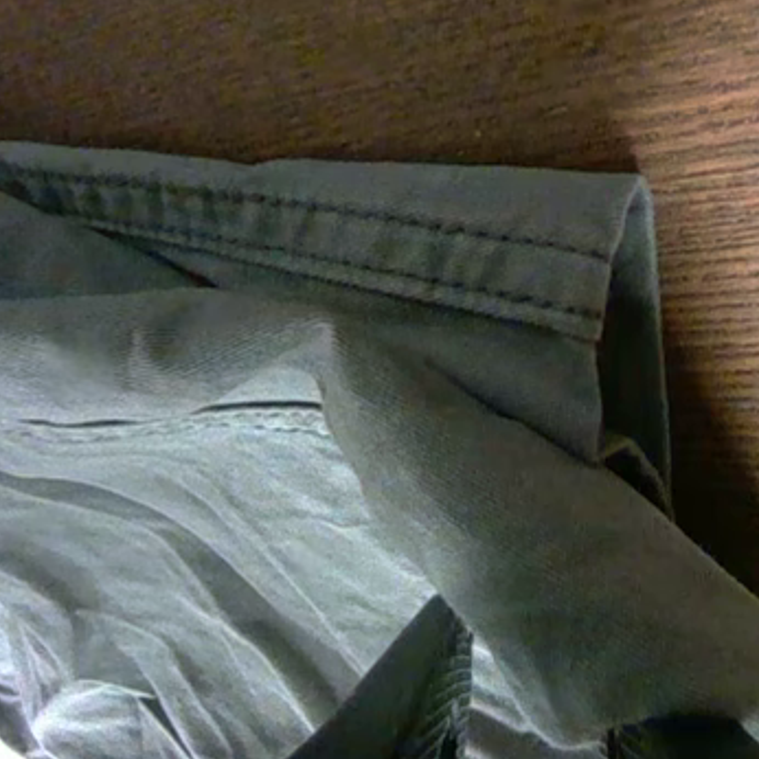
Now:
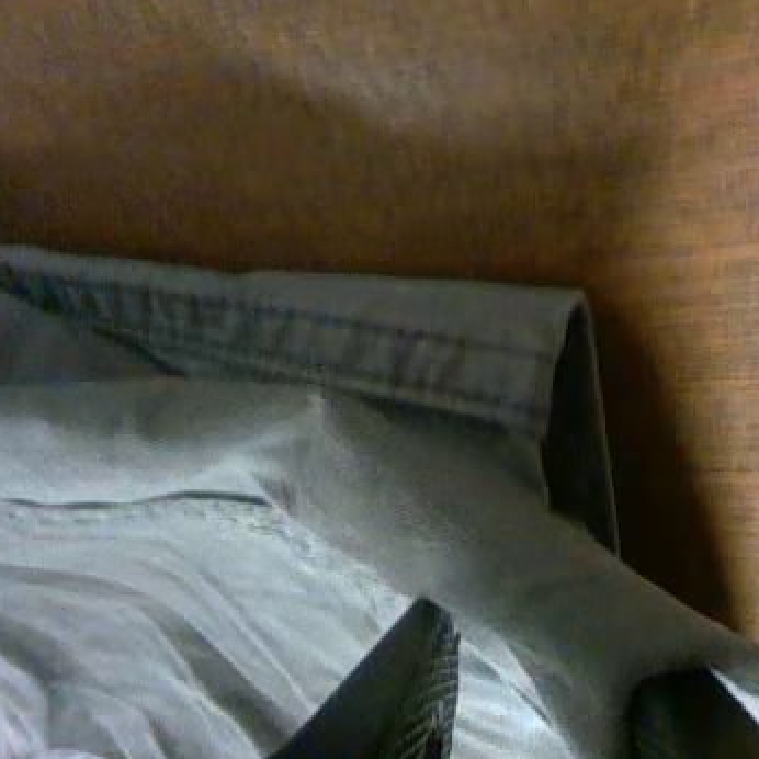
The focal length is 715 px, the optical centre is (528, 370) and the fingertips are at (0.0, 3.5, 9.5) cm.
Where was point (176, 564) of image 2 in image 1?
[198, 485]
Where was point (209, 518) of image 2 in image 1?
[233, 428]
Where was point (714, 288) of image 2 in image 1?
[755, 132]
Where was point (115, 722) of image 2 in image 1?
[139, 652]
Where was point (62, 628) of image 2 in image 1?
[85, 555]
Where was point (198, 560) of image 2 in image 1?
[221, 479]
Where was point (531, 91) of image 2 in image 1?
out of view
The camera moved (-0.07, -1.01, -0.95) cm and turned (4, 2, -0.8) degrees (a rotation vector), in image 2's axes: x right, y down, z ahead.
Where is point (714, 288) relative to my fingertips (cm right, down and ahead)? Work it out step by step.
Match in image 1: (755, 132)
Lens distortion: small
Corrected for the turn = (755, 132) rotated by (-4, -2, 0.8) degrees = (726, 191)
Shift in y = 191 - 288 = -97 px
Pixels from centre = 191 - 370 = -179 px
Depth = (focal length * move down - pixels from centre * move ahead) / shift = (715 * (-1.01) - (-179) * (-0.95)) / (-97) = (-722.15 - 170.05) / (-97) = -892.2 / (-97) = 9.2 cm
Right of the camera = (x - centre x) * depth / focal length = (714 - 528) * 9.2 / 715 = 2.4 cm
Down from the camera = (y - centre y) * depth / focal length = (288 - 370) * 9.2 / 715 = -1.1 cm
From the fingertips = (right, down, depth) - fingertips = (2.4, -1.1, 9.2) - (0.0, 3.5, 9.5) = (2.4, -4.6, -0.3) cm
If I closed now, would that point be between the fingertips? no
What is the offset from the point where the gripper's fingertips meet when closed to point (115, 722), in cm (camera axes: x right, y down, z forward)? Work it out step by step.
Match in image 1: (139, 652)
Lens distortion: small, but the shift is too small to rely on once the turn is undone
Depth: about 20.1 cm
Right of the camera: about -11.8 cm
Down from the camera: about 10.0 cm
From the fingertips = (right, down, depth) - fingertips = (-11.8, 10.0, 20.1) - (0.0, 3.5, 9.5) = (-11.8, 6.5, 10.6) cm
If I closed now, would that point be between the fingertips? no
